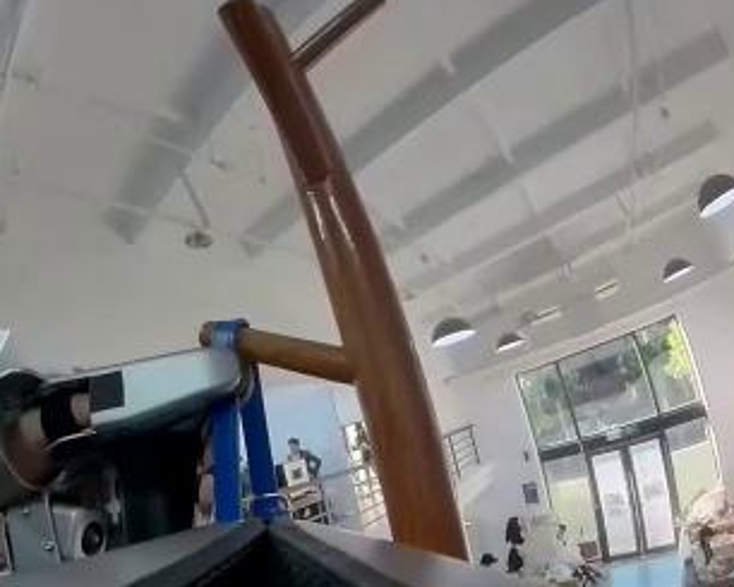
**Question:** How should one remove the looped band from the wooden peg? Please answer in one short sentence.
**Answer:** Grip the band near the peg and slide it gently off the peg's free end.

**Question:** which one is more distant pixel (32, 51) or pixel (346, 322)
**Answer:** pixel (32, 51)

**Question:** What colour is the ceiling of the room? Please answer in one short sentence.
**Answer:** The ceiling is white.

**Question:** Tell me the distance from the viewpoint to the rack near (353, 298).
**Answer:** 0.17 m

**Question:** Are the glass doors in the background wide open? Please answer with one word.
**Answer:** No.

